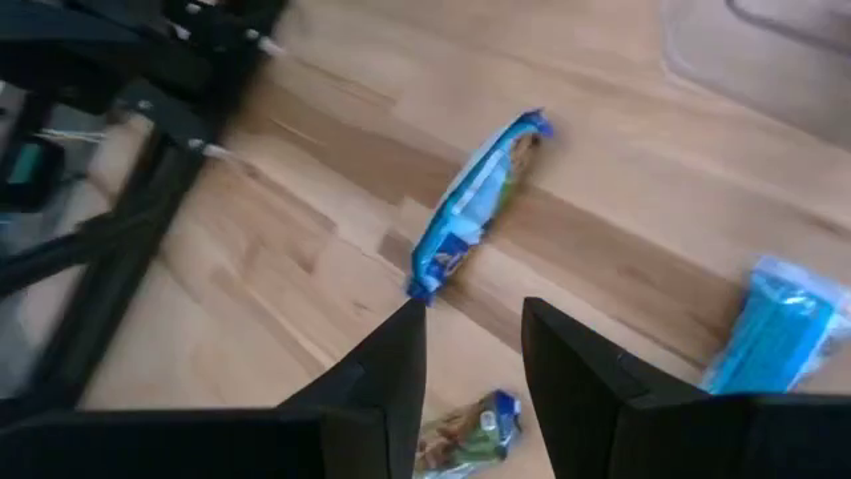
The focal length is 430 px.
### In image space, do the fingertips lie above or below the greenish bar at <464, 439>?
above

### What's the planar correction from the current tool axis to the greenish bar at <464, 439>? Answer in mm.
right 7 millimeters, down 130 millimeters

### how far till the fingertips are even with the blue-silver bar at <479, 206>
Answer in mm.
~148 millimeters

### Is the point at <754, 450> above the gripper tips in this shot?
no

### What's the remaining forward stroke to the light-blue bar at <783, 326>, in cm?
~6.1 centimeters

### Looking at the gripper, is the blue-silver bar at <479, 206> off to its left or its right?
right

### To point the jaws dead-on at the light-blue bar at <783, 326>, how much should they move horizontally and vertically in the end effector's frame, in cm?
right 13.8 centimeters, down 4.2 centimeters

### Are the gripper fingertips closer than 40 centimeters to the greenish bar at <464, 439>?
yes

